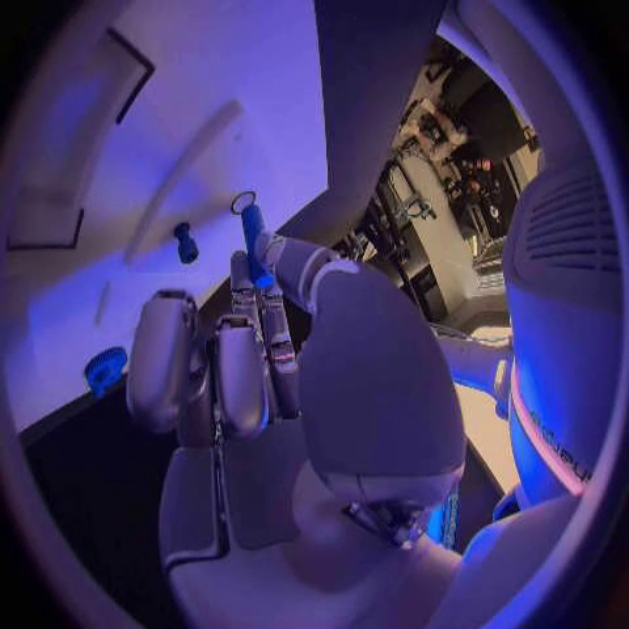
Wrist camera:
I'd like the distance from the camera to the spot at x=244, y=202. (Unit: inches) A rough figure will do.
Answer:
5
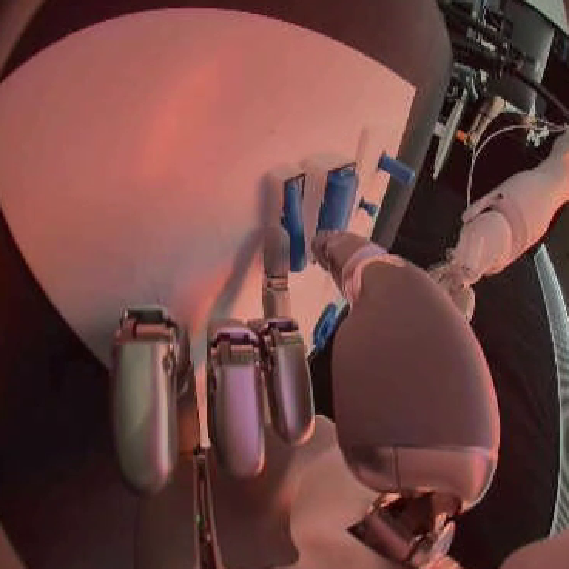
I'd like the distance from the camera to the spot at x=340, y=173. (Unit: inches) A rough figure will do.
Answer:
5
